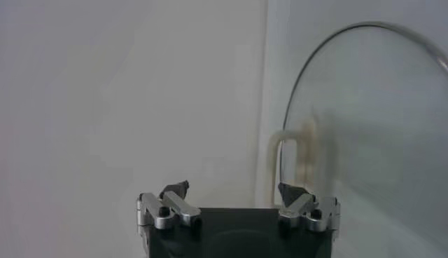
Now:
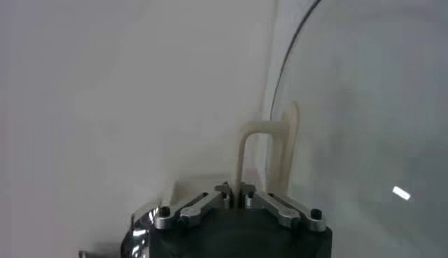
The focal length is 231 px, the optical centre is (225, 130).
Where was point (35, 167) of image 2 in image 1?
[37, 225]
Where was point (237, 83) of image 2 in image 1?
[233, 133]
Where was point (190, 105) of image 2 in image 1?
[191, 155]
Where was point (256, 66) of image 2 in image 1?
[249, 117]
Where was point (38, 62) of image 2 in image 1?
[55, 123]
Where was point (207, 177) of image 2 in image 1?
hidden
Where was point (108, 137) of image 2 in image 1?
[113, 189]
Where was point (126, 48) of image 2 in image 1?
[134, 108]
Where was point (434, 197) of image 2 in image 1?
[391, 205]
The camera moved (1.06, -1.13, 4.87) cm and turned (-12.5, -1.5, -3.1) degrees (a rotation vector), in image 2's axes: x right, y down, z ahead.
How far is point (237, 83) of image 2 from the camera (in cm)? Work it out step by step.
Same point in image 1: (233, 133)
Lens distortion: small
With the camera's turn undone = (233, 133) rotated by (12.5, 1.5, 3.1) degrees = (241, 83)
Shift in x = 241 - 237 = 4 px, too small to triangulate
Depth by eye ≈ 49.6 cm
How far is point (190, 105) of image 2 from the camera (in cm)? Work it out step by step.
Same point in image 1: (191, 155)
Lens distortion: small
With the camera's turn undone = (191, 155) rotated by (12.5, 1.5, 3.1) degrees = (197, 103)
Shift in x = 197 - 190 = 7 px, too small to triangulate
Depth by eye ≈ 51.2 cm
